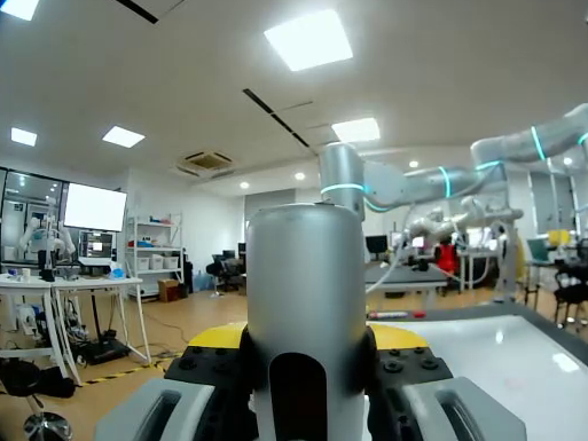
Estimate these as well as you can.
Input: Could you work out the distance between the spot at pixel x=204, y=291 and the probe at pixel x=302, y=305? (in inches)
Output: Roughly 220.7 inches.
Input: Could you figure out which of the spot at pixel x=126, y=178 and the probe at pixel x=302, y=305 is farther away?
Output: The spot at pixel x=126, y=178.
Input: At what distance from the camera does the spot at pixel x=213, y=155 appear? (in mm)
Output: Roughly 3986 millimeters.
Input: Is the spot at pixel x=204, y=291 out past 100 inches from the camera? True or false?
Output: True.
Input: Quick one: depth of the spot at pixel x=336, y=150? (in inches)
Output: Roughly 21.2 inches.
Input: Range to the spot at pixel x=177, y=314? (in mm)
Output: Roughly 3144 millimeters.
